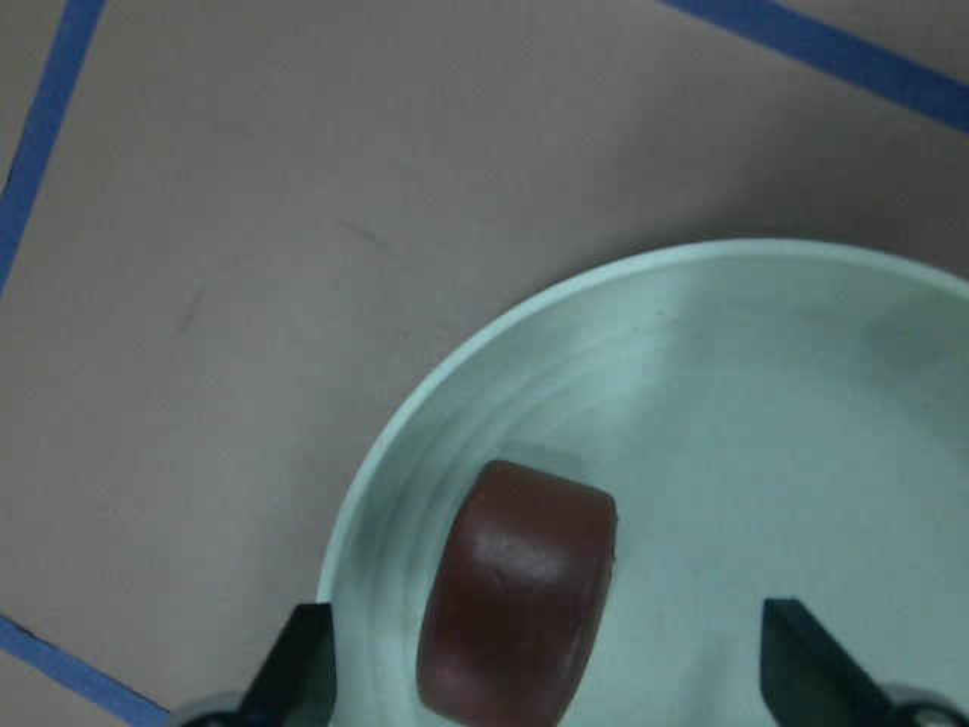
Relative to the TCP, is the pale green plate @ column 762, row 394 off to the right? True or false? -> True
Seen from my wrist camera, is the pale green plate above or below my line, and how far (mm)? -> Up 49 mm
How far does the hand need to go straight ahead to be even with the pale green plate (mm)? -> 14 mm
